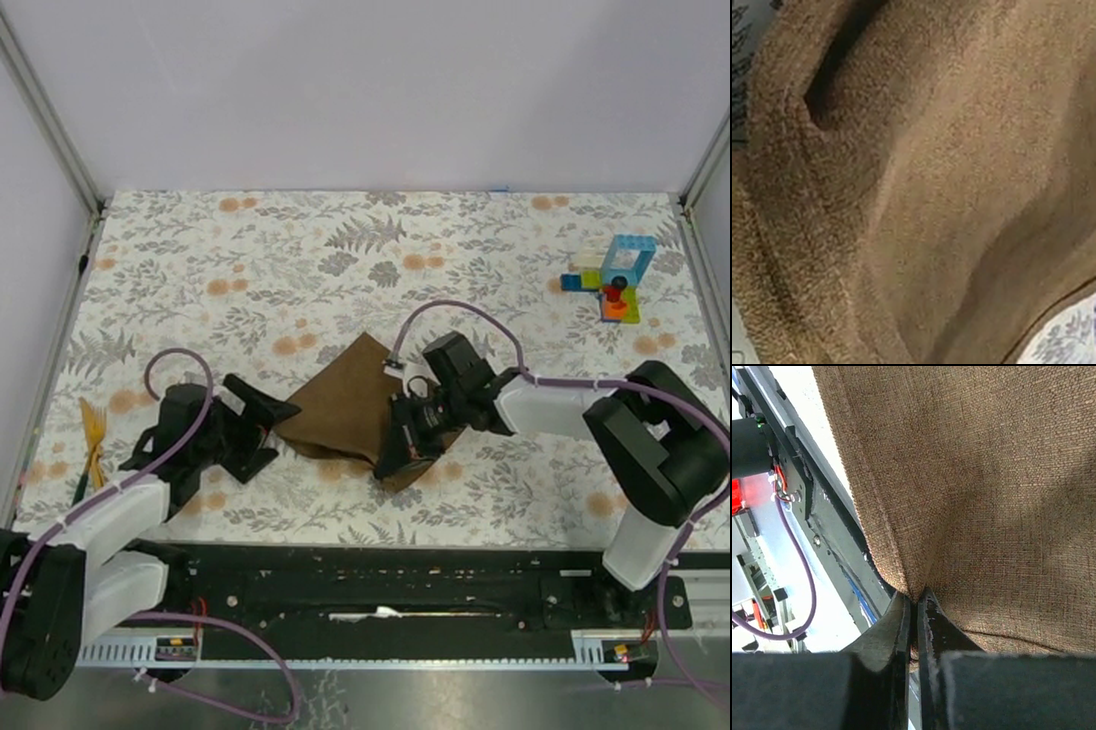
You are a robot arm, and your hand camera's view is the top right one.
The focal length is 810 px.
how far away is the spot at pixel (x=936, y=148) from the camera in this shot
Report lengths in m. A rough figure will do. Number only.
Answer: 0.21
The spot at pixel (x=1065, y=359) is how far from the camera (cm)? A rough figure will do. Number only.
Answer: 48
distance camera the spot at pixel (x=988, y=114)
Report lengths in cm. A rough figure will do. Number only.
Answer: 23
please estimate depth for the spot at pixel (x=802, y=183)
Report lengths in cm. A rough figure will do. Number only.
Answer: 14
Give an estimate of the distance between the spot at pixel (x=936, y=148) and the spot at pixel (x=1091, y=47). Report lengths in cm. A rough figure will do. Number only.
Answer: 9
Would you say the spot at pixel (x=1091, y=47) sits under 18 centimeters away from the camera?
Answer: no
